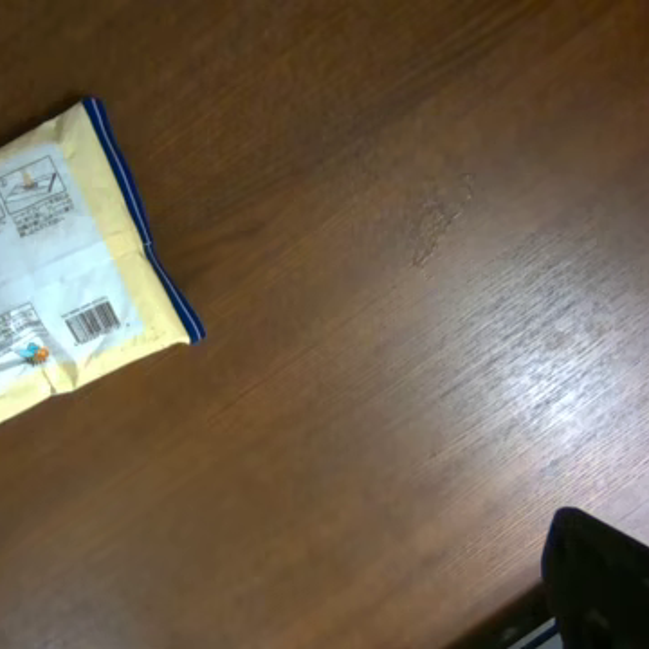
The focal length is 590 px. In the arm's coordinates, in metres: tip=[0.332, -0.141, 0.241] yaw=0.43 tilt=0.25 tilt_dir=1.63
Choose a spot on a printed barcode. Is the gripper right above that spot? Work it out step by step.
Printed barcode: at (91, 321)
Spot straight below the gripper: (222, 300)
Offset right in the image ≈ -0.069 m
Offset up in the image ≈ -0.006 m
Image right, in the arm's axes = (cos(yaw), sin(yaw)) = (cos(0.43), sin(0.43)) = (0.909, 0.417)
Image up, in the arm's axes = (-sin(yaw), cos(yaw)) = (-0.417, 0.909)
Move = offset right · image right + offset up · image up = -0.069 · (0.909, 0.417) + (-0.006) · (-0.417, 0.909) = (-0.060, -0.034) m
Target = tip + move = (0.332, -0.141) + (-0.060, -0.034) = (0.272, -0.175) m
Length of the move = √((-0.060)² + (-0.034)²) = 0.069 m
Lined up (within 0.02 m)? 0.069 ≥ 0.02, so no
